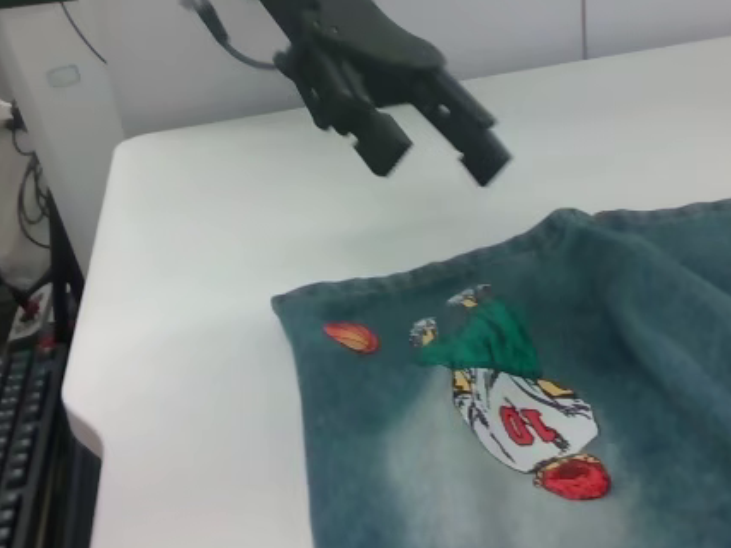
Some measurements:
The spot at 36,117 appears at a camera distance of 145.4 cm.
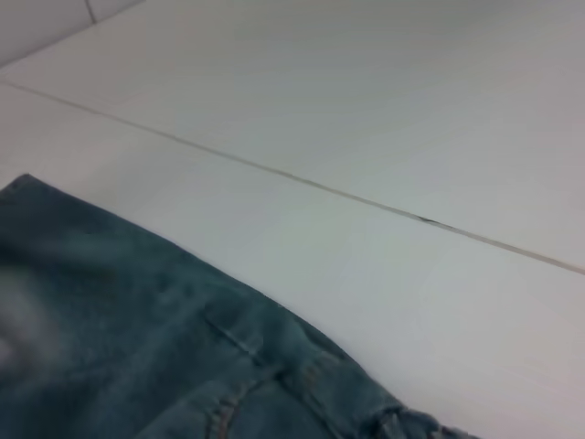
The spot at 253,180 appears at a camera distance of 49.1 cm.
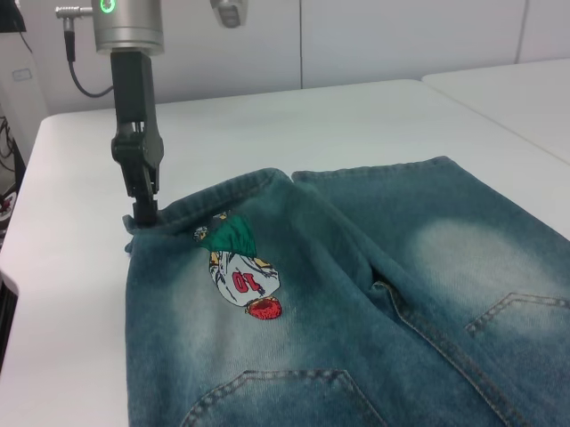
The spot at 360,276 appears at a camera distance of 39.8 cm.
